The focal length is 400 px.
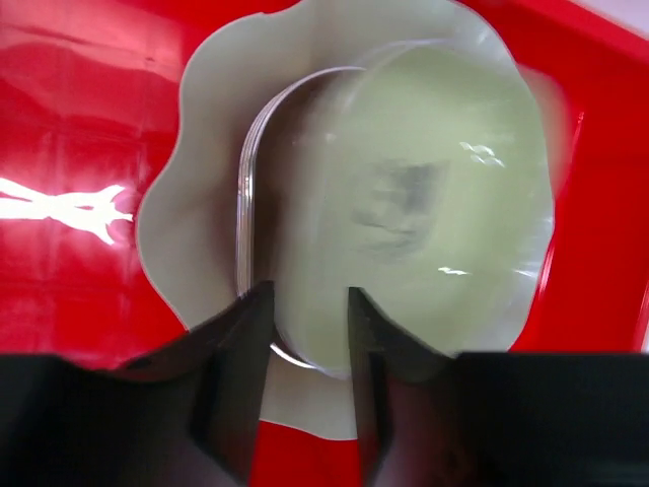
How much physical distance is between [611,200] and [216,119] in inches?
11.32

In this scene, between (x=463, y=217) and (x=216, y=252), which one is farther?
(x=463, y=217)

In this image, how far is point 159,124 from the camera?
20.7 centimetres

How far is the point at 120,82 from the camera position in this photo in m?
0.198

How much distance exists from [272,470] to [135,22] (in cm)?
25.0

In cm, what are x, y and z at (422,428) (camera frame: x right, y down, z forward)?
(1.0, 1.9, 4.2)

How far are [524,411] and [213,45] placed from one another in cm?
16.2

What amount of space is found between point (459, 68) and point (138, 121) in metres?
0.159

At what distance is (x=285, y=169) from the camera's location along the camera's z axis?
0.168 meters

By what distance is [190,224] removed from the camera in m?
0.163

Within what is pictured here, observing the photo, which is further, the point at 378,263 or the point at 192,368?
the point at 378,263

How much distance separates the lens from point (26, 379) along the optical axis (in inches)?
1.30

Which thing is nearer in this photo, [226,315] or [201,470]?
[201,470]

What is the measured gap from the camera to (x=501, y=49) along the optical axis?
0.199 meters

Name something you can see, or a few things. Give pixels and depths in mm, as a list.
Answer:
- small pale-green dish (406,203): 203 mm

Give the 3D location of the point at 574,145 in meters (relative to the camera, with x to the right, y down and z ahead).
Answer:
(0.200, -0.081, 0.316)

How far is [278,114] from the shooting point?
0.162 meters

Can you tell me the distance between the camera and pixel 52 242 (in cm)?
19.9
